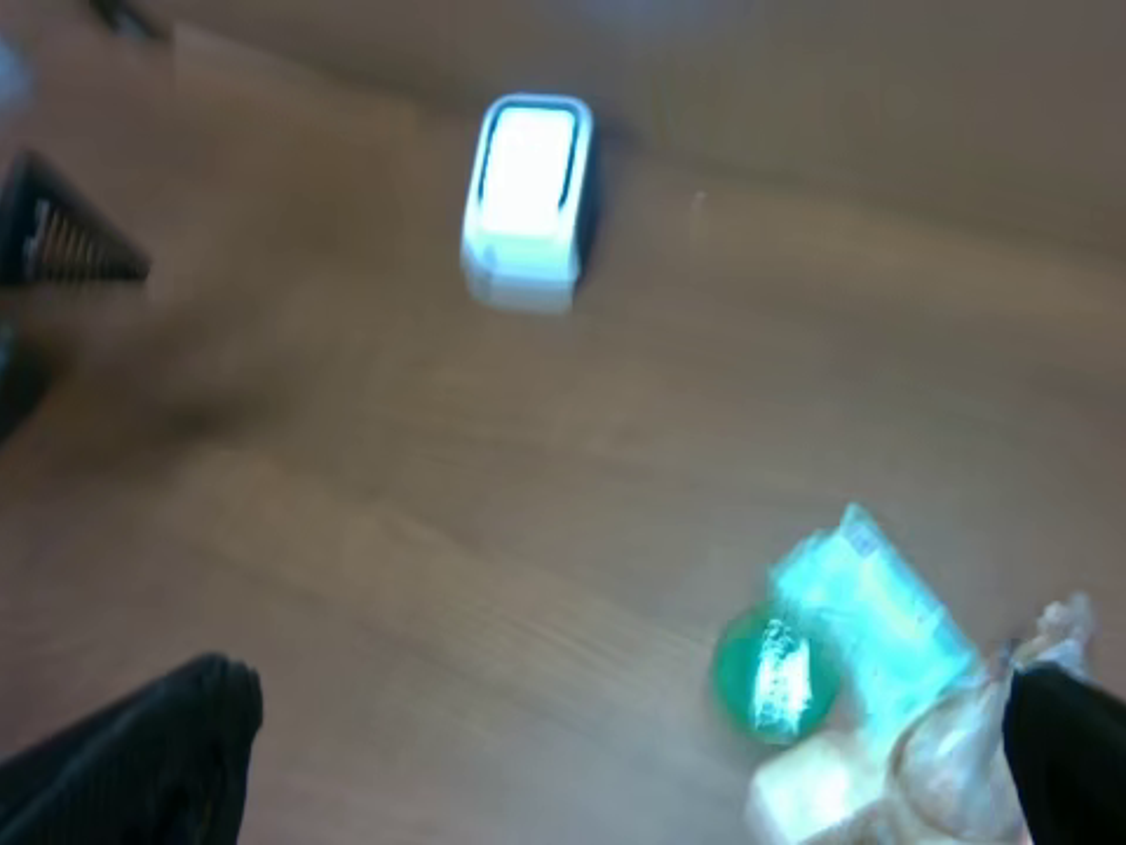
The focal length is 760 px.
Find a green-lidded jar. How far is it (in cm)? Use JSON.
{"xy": [775, 670], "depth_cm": 39.1}
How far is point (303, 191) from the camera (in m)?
0.711
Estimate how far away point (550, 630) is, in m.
0.500
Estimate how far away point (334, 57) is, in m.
0.779
